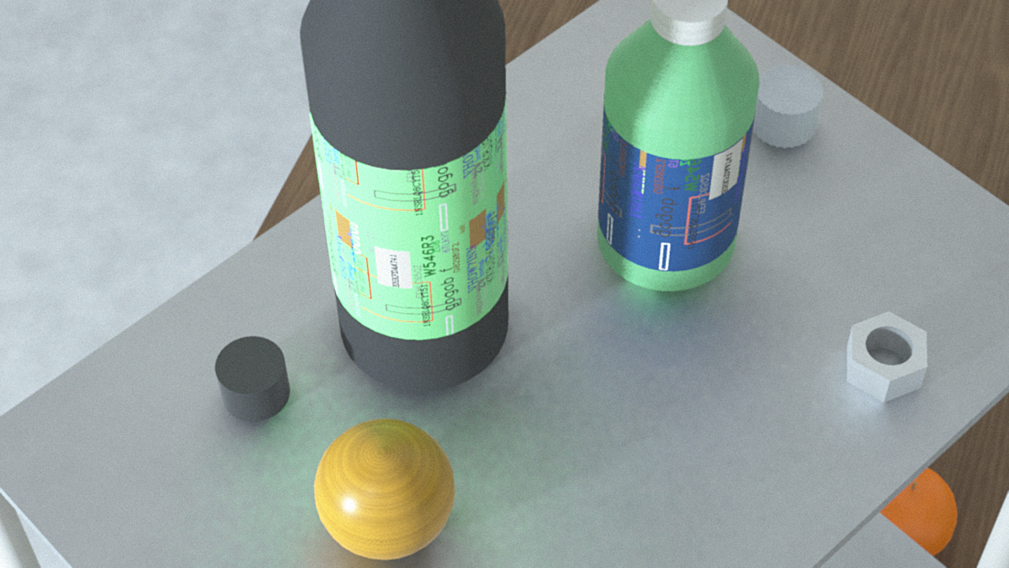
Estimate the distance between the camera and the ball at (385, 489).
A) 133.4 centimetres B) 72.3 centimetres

B) 72.3 centimetres

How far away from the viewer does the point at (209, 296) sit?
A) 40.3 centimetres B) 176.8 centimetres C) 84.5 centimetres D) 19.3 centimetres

C) 84.5 centimetres

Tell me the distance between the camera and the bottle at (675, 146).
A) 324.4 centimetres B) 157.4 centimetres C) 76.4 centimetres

C) 76.4 centimetres

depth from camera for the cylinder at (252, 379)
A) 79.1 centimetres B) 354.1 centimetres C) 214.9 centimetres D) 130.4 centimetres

A) 79.1 centimetres

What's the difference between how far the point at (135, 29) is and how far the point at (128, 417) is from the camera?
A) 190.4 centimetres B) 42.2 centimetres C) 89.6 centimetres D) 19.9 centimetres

A) 190.4 centimetres

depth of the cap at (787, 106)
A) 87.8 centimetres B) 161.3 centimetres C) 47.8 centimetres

A) 87.8 centimetres

